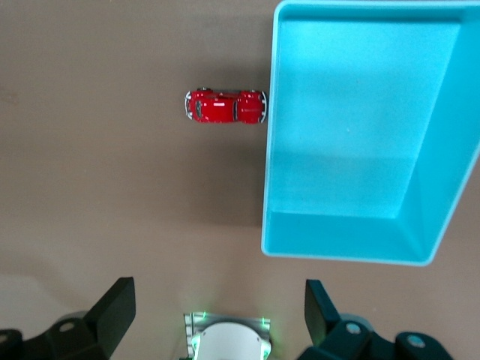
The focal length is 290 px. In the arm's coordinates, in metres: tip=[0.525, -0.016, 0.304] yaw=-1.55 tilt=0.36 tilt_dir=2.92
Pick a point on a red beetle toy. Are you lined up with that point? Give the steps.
Red beetle toy: at (226, 107)
Going straight down, the gripper lands at: (250, 129)
Error right in the image ≈ -0.031 m
Error up in the image ≈ 0.041 m
Image right, in the arm's axes = (cos(yaw), sin(yaw)) = (cos(-1.55), sin(-1.55)) = (0.021, -1.000)
Image up, in the arm's axes = (-sin(yaw), cos(yaw)) = (1.000, 0.021)
Move = error right × image right + error up × image up = -0.031 × (0.021, -1.000) + 0.041 × (1.000, 0.021) = (0.040, 0.032) m
Target = tip + move = (0.525, -0.016) + (0.040, 0.032) = (0.565, 0.016) m
Length of the move = √(0.040² + 0.032²) = 0.051 m
Lined up (within 0.02 m)? 0.051 ≥ 0.02, so no
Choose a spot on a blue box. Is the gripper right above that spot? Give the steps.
Blue box: at (341, 240)
Going straight down, the gripper lands at: (250, 129)
Error right in the image ≈ 0.145 m
Error up in the image ≈ -0.154 m
Image right, in the arm's axes = (cos(yaw), sin(yaw)) = (cos(-1.55), sin(-1.55)) = (0.021, -1.000)
Image up, in the arm's axes = (-sin(yaw), cos(yaw)) = (1.000, 0.021)
Move = error right × image right + error up × image up = 0.145 × (0.021, -1.000) + (-0.154) × (1.000, 0.021) = (-0.151, -0.148) m
Target = tip + move = (0.525, -0.016) + (-0.151, -0.148) = (0.374, -0.164) m
Length of the move = √((-0.151)² + (-0.148)²) = 0.211 m
Lined up (within 0.02 m)? 0.211 ≥ 0.02, so no
